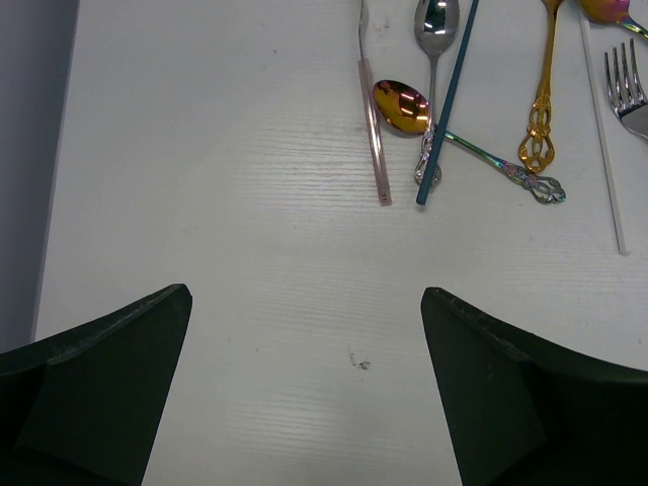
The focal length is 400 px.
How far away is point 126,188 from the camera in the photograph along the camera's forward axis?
0.34 meters

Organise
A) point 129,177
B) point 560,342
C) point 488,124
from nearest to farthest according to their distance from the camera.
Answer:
point 560,342
point 488,124
point 129,177

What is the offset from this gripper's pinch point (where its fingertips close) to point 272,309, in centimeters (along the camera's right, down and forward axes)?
(-3.1, 3.0, 16.2)

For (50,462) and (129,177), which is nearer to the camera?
(50,462)

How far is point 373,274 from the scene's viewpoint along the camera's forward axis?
0.996ft

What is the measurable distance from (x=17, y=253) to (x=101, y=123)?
5.41 inches

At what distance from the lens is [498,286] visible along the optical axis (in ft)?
0.95

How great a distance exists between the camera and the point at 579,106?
295 mm

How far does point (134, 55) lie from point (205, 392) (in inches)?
11.81

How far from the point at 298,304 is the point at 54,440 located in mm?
237

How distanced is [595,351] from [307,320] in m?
0.21

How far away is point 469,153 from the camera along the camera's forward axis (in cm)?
30.3

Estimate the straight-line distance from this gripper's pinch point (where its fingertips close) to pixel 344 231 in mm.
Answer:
165

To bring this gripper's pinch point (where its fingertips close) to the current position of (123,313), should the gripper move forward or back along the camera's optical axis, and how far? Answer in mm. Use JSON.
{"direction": "back", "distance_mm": 39}

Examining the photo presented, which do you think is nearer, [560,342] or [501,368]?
[501,368]

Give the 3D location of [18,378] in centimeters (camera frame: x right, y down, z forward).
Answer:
(-5.1, 2.2, 6.6)

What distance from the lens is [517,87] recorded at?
303 mm

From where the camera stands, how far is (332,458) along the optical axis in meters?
0.29

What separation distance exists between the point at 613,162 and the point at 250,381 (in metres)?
0.32

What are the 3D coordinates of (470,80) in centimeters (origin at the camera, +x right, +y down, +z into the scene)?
(11.8, -13.3, 30.8)

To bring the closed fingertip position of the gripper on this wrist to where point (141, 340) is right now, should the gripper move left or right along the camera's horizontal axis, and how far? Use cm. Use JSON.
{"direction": "left", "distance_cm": 4.4}

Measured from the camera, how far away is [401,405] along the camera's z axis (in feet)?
0.96

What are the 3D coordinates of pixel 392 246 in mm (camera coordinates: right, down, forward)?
(56, -2, 304)

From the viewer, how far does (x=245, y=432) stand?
30.5 centimetres

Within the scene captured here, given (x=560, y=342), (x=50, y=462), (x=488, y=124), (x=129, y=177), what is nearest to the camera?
(x=50, y=462)

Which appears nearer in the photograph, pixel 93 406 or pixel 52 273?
pixel 93 406

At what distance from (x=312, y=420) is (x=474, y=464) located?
216 mm
